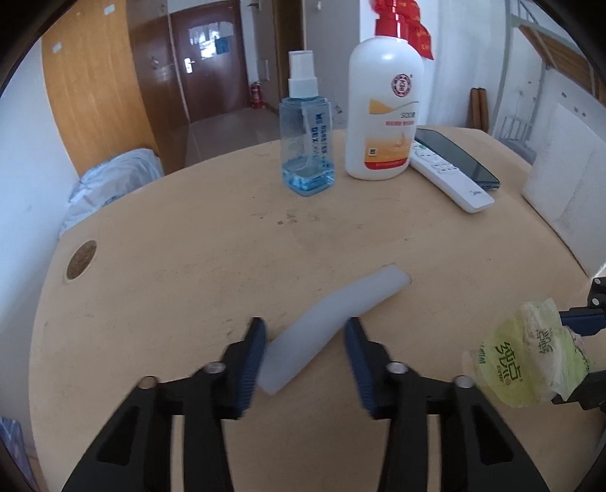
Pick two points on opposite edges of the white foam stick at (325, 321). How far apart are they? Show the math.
Physical span ≈ 2.0 cm
Edge pixels: (313, 306), (335, 333)
Span in pixels = sqrt((335 - 313)^2 + (333 - 306)^2) = 35 px
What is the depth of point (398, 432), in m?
0.047
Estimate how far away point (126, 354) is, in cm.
11.7
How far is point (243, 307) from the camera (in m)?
0.140
